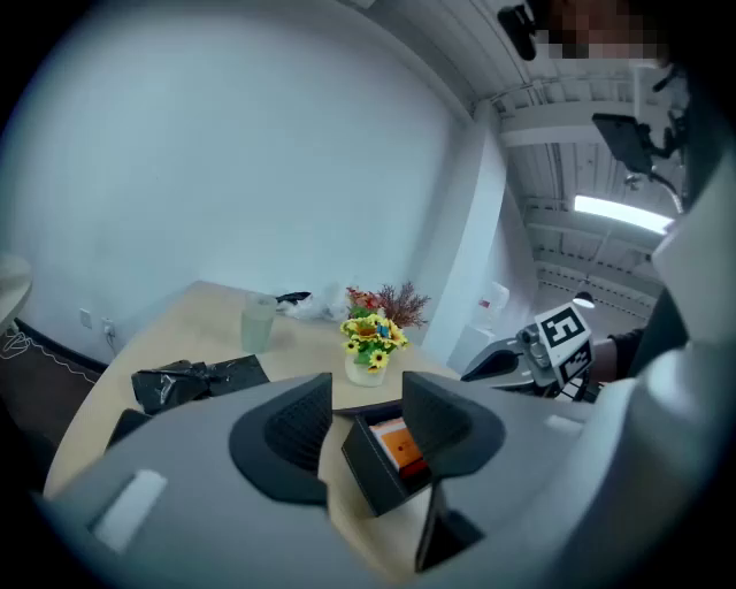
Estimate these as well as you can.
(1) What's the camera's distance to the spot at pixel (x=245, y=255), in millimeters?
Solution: 696 mm
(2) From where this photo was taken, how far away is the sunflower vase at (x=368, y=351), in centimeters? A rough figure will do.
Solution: 36 cm
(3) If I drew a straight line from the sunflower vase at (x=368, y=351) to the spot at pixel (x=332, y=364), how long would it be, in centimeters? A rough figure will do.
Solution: 15 cm
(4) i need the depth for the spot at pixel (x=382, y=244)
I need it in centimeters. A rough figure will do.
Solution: 107 cm
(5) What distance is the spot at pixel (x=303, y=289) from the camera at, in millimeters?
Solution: 889 mm
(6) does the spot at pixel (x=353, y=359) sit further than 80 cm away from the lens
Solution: no
